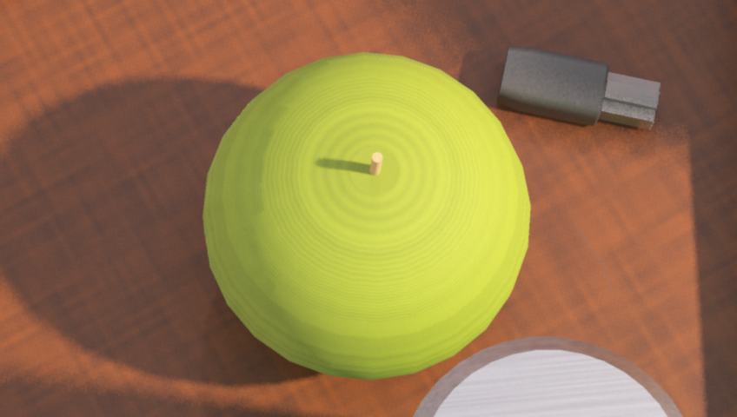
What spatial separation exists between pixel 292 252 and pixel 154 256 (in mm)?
80

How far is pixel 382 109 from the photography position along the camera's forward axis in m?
0.577

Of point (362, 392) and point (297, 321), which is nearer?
point (297, 321)

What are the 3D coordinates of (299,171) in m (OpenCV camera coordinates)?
(-0.017, -0.009, 0.572)

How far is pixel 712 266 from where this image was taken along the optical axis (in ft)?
2.127

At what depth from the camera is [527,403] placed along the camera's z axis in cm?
50.9

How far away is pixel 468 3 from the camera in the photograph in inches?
26.25

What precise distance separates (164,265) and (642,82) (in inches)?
5.51

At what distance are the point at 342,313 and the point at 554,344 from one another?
2.94 inches

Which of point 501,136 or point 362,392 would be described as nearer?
point 501,136

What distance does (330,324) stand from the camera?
0.576 metres

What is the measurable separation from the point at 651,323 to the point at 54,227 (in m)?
0.163

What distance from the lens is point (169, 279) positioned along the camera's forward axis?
639mm

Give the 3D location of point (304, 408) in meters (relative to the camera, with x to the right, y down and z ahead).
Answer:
(-0.017, 0.053, 0.631)

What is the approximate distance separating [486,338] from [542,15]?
0.095 metres

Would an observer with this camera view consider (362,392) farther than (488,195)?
Yes

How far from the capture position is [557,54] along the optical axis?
2.137ft

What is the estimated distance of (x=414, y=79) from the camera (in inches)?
23.13

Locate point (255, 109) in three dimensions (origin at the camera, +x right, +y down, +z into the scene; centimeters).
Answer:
(-2.8, -2.5, 59.3)

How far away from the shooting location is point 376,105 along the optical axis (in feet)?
1.895

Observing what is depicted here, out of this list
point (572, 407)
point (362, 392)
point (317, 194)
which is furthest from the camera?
point (362, 392)

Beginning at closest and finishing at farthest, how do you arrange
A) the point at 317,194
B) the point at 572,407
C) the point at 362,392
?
the point at 572,407 < the point at 317,194 < the point at 362,392

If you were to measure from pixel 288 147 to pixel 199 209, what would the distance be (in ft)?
0.248
